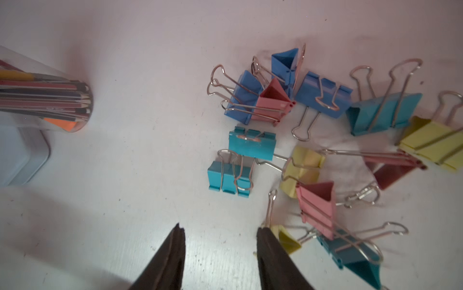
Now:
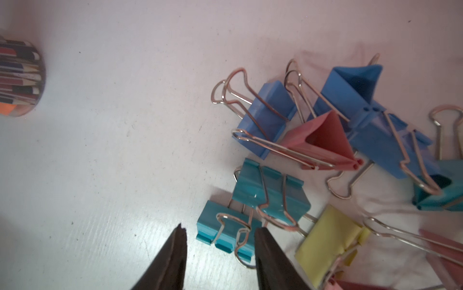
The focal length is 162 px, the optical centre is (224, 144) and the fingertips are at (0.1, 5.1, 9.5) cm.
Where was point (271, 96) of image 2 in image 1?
[243, 80]
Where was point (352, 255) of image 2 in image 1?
[316, 176]
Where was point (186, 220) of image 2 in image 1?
[200, 179]
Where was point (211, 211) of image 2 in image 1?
[217, 165]
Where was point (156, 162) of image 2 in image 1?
[175, 143]
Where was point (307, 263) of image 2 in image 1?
[286, 187]
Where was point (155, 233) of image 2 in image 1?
[180, 193]
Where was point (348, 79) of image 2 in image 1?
[281, 59]
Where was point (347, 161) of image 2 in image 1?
[287, 104]
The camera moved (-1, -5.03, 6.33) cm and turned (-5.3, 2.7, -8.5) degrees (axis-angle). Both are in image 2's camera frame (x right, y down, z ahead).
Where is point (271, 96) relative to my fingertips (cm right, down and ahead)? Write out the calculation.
In image 1: (243, 80)
Lens distortion: small, but non-square pixels can throw off triangulation
Estimated depth ~ 11.4 cm
Right of the camera ~ 3.3 cm
Down from the camera ~ -3.2 cm
From the fingertips = (right, down, depth) - fingertips = (3.3, -3.2, 11.4) - (0.1, 5.1, 9.5) = (3.2, -8.3, 1.9) cm
Would closing now pinch that exact spot? no
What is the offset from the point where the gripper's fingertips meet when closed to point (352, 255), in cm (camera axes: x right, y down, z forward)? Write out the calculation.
In image 1: (316, 176)
Lens distortion: small
Without the rotation = (316, 176) rotated by (5.3, -2.7, 8.5) degrees = (300, 172)
Parallax in y = 172 - 255 = -83 px
Pixels from centre = 172 - 144 = 28 px
Depth = (focal length * move down - pixels from centre * move ahead) / parallax = (162 * (-5.03) - 28 * 6.33) / (-83) = (-814.86 - 177.24) / (-83) = -992.1 / (-83) = 12.0 cm
Right of the camera ~ 9.5 cm
Down from the camera ~ 7.7 cm
From the fingertips = (right, down, depth) - fingertips = (9.5, 7.7, 12.0) - (0.1, 5.1, 9.5) = (9.4, 2.6, 2.5) cm
Would closing now pinch that exact spot? no
